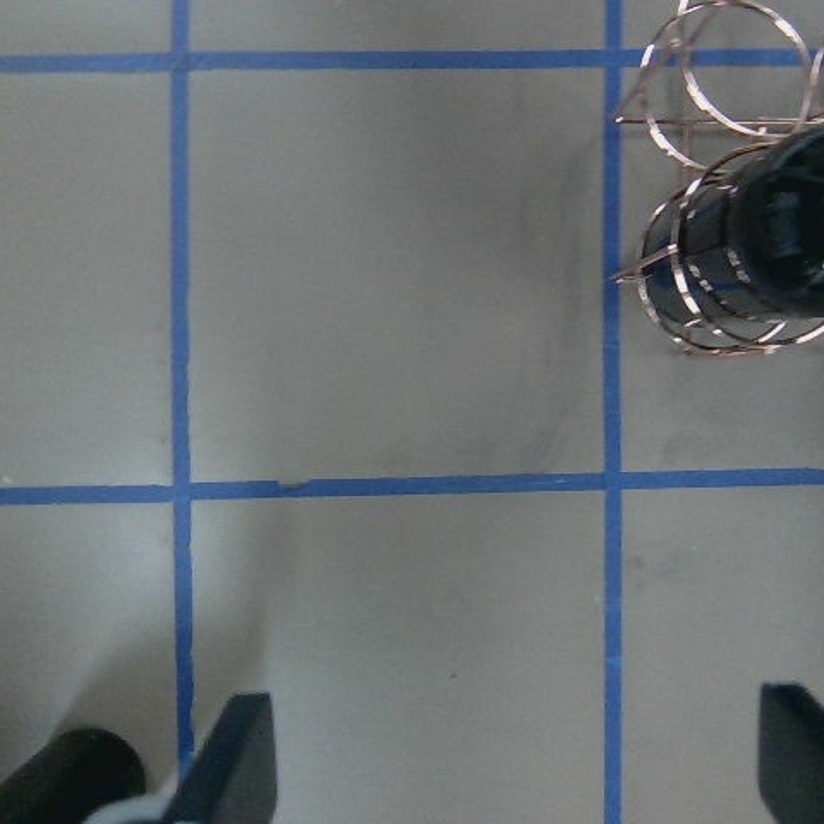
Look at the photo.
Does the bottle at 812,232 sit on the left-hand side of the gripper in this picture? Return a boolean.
false
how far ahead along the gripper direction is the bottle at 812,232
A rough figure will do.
approx. 13 centimeters
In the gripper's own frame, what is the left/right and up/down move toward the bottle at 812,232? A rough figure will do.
11 centimeters to the right, 11 centimeters up
